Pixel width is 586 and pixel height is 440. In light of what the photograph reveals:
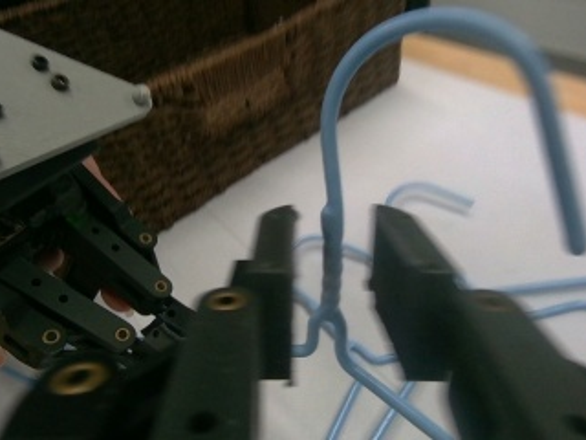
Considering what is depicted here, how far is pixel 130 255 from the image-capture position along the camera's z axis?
16.7 cm

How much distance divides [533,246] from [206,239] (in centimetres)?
23.4

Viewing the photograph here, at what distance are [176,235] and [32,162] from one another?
21.5 centimetres

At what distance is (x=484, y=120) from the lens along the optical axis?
363 millimetres

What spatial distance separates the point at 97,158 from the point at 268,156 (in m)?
0.15

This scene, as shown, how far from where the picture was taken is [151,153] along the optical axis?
0.28 meters

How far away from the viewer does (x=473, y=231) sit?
280 millimetres

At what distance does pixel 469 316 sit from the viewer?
67mm

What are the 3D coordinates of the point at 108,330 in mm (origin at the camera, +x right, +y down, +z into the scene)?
(-67, 40, 144)

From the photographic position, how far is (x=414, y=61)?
477 millimetres

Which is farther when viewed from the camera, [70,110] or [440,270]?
[70,110]

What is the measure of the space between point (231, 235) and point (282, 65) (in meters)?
0.14

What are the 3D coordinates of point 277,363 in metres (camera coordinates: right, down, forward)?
(-0.003, 0.029, 0.081)

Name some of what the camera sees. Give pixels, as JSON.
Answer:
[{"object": "hanger", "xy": [328, 231]}, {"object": "hook", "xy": [444, 19]}]

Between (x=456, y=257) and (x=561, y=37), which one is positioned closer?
(x=456, y=257)

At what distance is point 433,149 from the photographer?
1.136 feet

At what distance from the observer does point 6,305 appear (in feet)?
0.41
